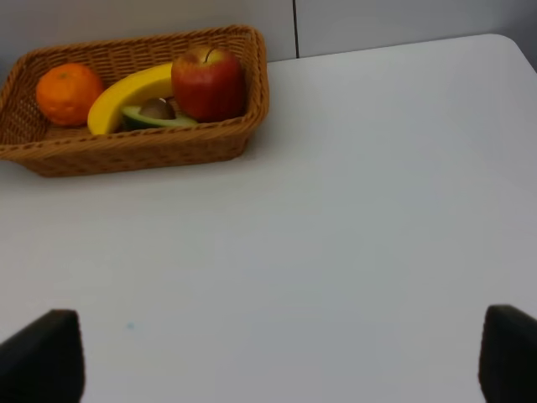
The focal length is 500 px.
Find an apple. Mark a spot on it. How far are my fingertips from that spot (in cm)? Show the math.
Where the fingertips would meet: at (287, 334), depth ≈ 12.0 cm
Apple: at (208, 83), depth ≈ 51.2 cm
Ahead = object depth − fingertip depth = 51.2 − 12.0 = 39.2 cm
Right of the fingertips ≈ -6.4 cm
Down from the fingertips ≈ -15.3 cm
Straight-line distance = √(ahead² + right² + down²) = √(39.2² + (-6.4)² + (-15.3)²) = 42.6 cm
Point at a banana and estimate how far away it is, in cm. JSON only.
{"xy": [126, 94], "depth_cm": 56.6}
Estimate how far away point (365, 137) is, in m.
0.550
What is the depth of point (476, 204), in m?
0.472
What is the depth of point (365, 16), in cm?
62.7
